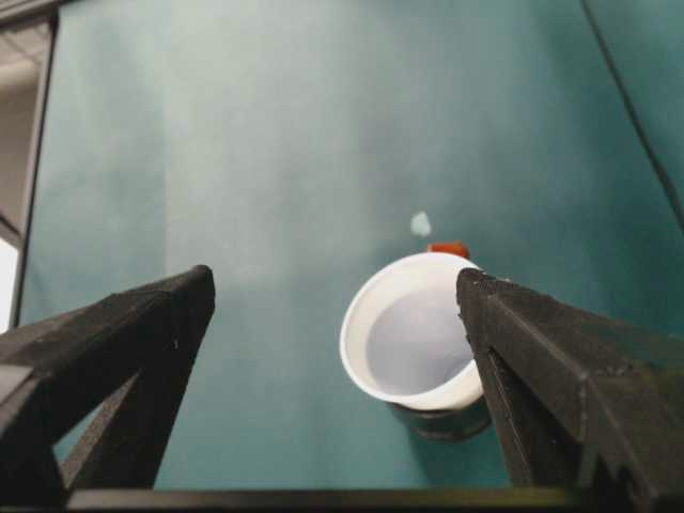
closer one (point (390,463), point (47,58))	Point (390,463).
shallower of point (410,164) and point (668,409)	Point (668,409).
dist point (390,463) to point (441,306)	9.7 centimeters.
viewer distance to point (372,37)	53.0 centimeters.
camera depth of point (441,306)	35.9 centimeters.
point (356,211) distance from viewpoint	46.3 centimeters.
